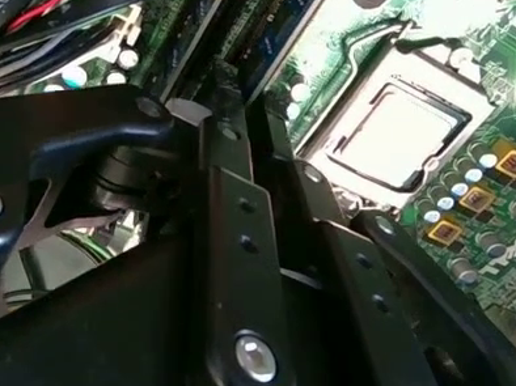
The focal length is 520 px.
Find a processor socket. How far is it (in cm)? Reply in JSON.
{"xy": [409, 110], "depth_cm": 17.3}
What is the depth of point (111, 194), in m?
0.11
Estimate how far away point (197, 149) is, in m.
0.12
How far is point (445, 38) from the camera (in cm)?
16.4
